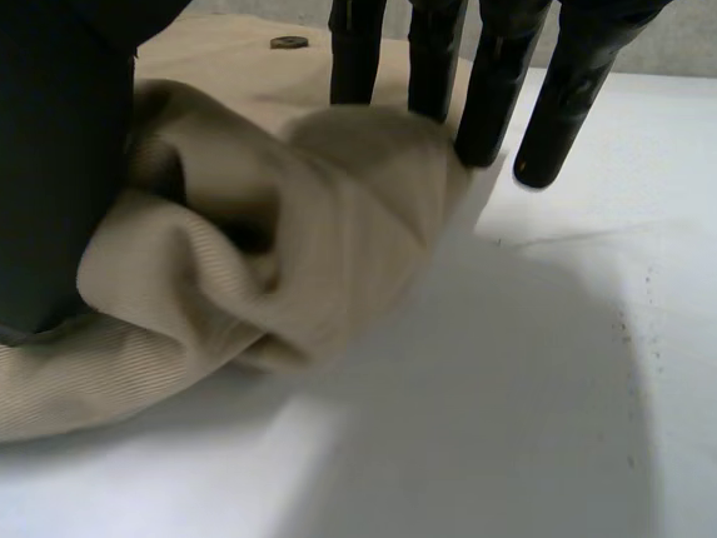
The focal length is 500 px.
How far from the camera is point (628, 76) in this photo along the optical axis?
0.534 meters

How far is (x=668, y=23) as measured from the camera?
549 millimetres

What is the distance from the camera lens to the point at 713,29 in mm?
538

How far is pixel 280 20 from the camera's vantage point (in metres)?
0.717

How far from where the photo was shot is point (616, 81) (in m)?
0.506

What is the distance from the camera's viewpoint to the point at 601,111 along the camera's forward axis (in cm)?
38.2

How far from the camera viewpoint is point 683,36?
1.805 ft

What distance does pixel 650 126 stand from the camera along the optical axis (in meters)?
0.343
